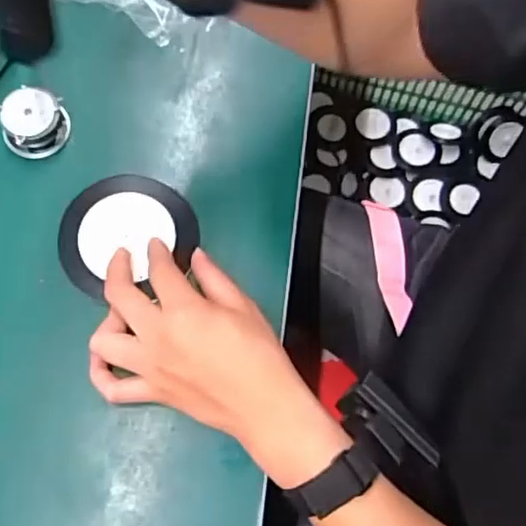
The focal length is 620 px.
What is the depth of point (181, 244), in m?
0.446
